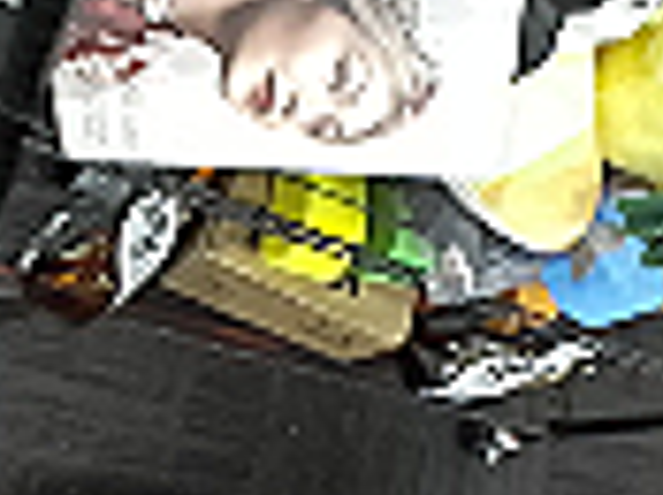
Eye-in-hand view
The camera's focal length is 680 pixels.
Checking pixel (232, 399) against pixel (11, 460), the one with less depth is pixel (11, 460).
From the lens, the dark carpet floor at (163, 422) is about 101.3 centimeters away.
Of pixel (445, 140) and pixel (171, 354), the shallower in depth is pixel (445, 140).
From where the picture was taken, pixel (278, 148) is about 43.2 centimeters away.
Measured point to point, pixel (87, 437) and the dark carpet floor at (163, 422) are 10.4 centimeters apart.
